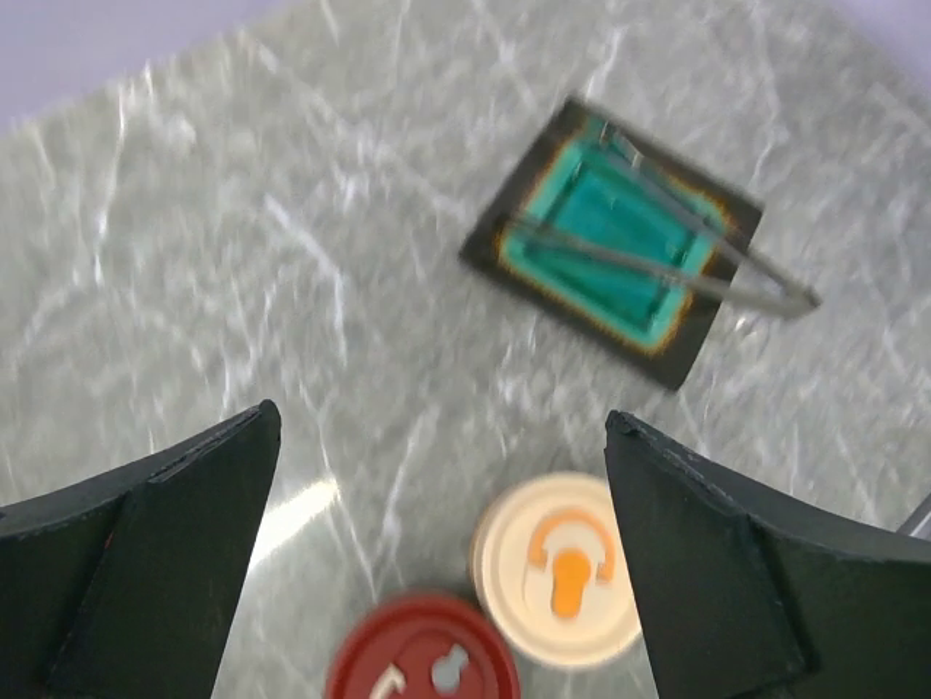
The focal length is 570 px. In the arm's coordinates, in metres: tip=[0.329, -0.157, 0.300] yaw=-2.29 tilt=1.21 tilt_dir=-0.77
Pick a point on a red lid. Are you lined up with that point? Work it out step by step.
Red lid: at (425, 647)
Going straight down, the gripper lands at: (404, 502)
Error right in the picture ≈ 0.015 m
Error up in the picture ≈ -0.088 m
Picture right, in the arm's axes = (cos(yaw), sin(yaw)) = (cos(-2.29), sin(-2.29)) = (-0.659, -0.752)
Picture up, in the arm's axes = (-sin(yaw), cos(yaw)) = (0.752, -0.659)
Move = error right × picture right + error up × picture up = 0.015 × (-0.659, -0.752) + (-0.088) × (0.752, -0.659) = (-0.076, 0.047) m
Target = tip + move = (0.329, -0.157) + (-0.076, 0.047) = (0.253, -0.110) m
Distance to move = √((-0.076)² + 0.047²) = 0.089 m
Lined up (within 0.02 m)? 0.089 ≥ 0.02, so no
